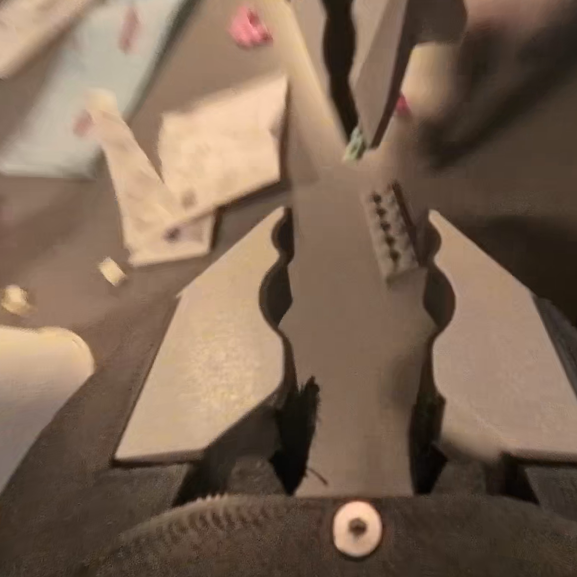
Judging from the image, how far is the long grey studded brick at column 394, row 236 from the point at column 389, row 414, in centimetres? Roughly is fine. About 8 centimetres
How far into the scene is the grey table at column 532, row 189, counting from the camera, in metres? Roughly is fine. About 0.15 metres
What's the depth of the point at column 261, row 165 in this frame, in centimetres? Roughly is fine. About 21 centimetres
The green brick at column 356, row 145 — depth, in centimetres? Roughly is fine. About 16 centimetres
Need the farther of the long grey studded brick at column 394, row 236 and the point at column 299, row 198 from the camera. The point at column 299, row 198
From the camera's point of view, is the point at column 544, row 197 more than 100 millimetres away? Yes
